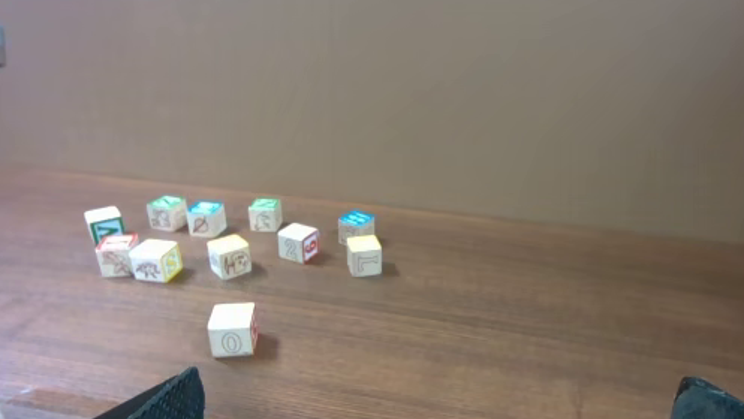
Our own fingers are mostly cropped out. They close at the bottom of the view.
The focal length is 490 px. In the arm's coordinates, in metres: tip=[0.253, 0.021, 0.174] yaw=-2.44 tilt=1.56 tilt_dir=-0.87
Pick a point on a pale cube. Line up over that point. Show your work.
Pale cube: at (231, 326)
Where the gripper would land: below the picture
Gap right in the picture ≈ -0.146 m
Gap up in the picture ≈ 0.219 m
Picture right, in the arm's axes = (cos(yaw), sin(yaw)) = (cos(-2.44), sin(-2.44)) = (-0.764, -0.645)
Picture up, in the arm's axes = (-sin(yaw), cos(yaw)) = (0.645, -0.764)
Move = gap right × picture right + gap up × picture up = -0.146 × (-0.764, -0.645) + 0.219 × (0.645, -0.764) = (0.253, -0.073) m
Goal = tip + move = (0.253, 0.021) + (0.253, -0.073) = (0.506, -0.052) m
Length of the move = √(0.253² + (-0.073)²) = 0.263 m
Lined up already (within 0.02 m)? 0.263 ≥ 0.02, so no
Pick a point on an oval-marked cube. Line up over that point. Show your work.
Oval-marked cube: at (154, 259)
Where the gripper would land: below the picture
Gap right in the picture ≈ -0.255 m
Gap up in the picture ≈ 0.315 m
Picture right, in the arm's axes = (cos(yaw), sin(yaw)) = (cos(-2.44), sin(-2.44)) = (-0.764, -0.645)
Picture up, in the arm's axes = (-sin(yaw), cos(yaw)) = (0.645, -0.764)
Move = gap right × picture right + gap up × picture up = -0.255 × (-0.764, -0.645) + 0.315 × (0.645, -0.764) = (0.398, -0.076) m
Goal = tip + move = (0.253, 0.021) + (0.398, -0.076) = (0.651, -0.055) m
Length of the move = √(0.398² + (-0.076)²) = 0.405 m
Lined up already (within 0.02 m)? 0.405 ≥ 0.02, so no
